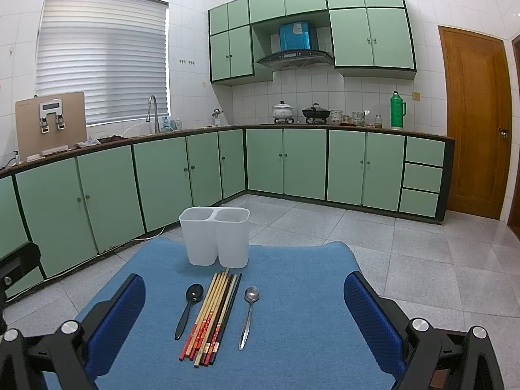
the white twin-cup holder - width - 14.4 centimeters.
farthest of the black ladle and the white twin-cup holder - The white twin-cup holder.
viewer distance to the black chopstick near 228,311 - 39.3 centimeters.
